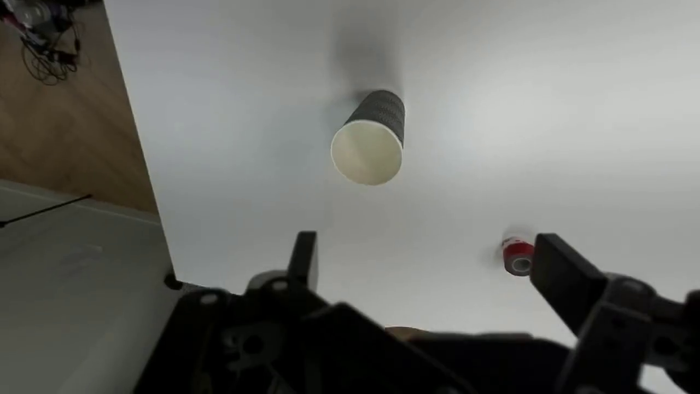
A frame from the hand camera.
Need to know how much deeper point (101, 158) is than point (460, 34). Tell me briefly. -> It's 1475 mm deeper.
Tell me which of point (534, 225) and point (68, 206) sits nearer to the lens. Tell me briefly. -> Point (534, 225) is the nearer one.
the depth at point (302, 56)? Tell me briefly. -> Point (302, 56) sits about 550 mm away.
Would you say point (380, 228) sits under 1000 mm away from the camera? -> Yes
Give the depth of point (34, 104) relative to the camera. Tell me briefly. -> Around 1850 mm.
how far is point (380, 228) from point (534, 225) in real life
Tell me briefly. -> roughly 249 mm
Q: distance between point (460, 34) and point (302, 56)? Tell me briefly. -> Approximately 209 mm.
